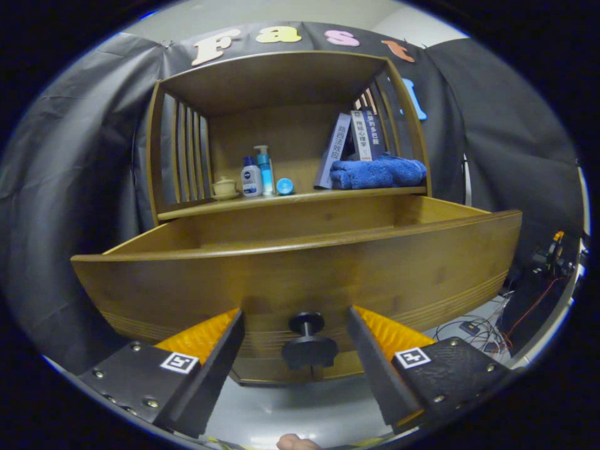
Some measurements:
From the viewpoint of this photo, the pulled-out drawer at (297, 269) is 13 centimetres away.
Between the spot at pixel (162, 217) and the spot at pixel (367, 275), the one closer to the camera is the spot at pixel (367, 275).
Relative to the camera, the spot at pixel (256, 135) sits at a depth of 64 centimetres.
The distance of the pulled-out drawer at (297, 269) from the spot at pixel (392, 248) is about 7 centimetres.
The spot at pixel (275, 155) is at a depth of 66 centimetres.
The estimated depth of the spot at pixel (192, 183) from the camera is 50 centimetres.
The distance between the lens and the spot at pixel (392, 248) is 13 centimetres.
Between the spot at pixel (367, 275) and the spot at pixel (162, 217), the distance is 37 centimetres.
